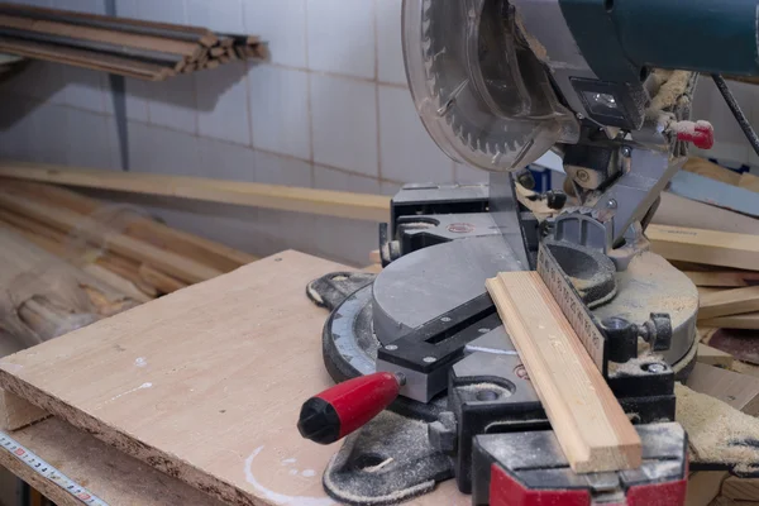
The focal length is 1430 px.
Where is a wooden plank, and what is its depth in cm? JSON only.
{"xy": [566, 376], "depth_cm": 153.6}
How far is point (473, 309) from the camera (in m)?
1.762
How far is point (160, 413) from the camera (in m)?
1.780
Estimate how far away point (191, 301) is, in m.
2.134
